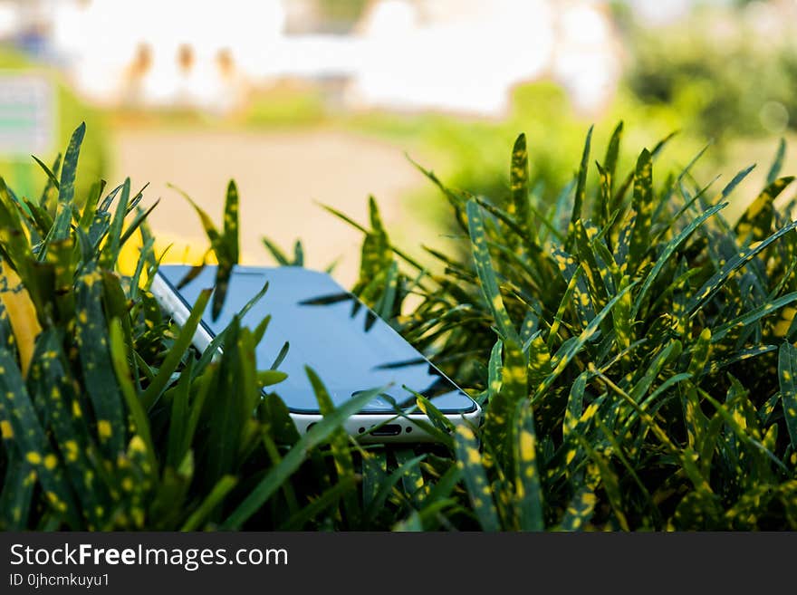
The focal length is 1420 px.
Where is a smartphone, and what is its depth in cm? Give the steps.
Pixel: (322, 349)
Edges: (162, 264), (477, 422)
Apparent size = √((477 - 162)² + (422 - 264)²) = 352 px
Physical size ≈ 12.8 cm
Depth = focal length × physical size / apparent size = 1420 × 12.8 / 352 = 51.6 cm
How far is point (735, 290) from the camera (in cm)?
49.8
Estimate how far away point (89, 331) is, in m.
0.39
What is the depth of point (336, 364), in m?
0.51
